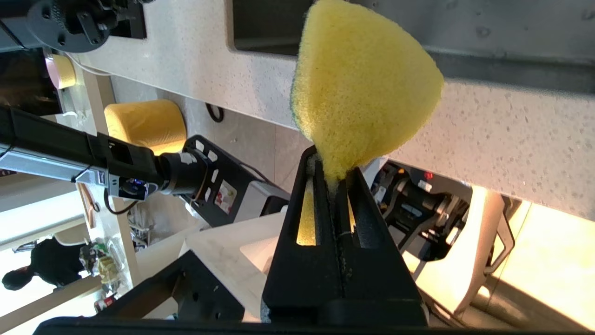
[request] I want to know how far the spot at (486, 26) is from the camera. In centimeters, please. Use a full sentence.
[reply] Relative to the camera, the spot at (486, 26) sits at a depth of 42 centimeters.
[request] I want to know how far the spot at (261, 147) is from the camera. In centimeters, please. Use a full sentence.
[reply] Relative to the camera, the spot at (261, 147) sits at a depth of 179 centimeters.
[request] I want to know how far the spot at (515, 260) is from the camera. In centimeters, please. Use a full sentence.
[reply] Relative to the camera, the spot at (515, 260) sits at a depth of 108 centimeters.
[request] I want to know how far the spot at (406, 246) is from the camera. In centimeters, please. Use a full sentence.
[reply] Relative to the camera, the spot at (406, 246) sits at a depth of 94 centimeters.
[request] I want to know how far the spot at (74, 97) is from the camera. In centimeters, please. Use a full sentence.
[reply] Relative to the camera, the spot at (74, 97) sits at a depth of 111 centimeters.
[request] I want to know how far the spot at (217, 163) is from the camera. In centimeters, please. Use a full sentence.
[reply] Relative to the camera, the spot at (217, 163) sits at a depth of 63 centimeters.
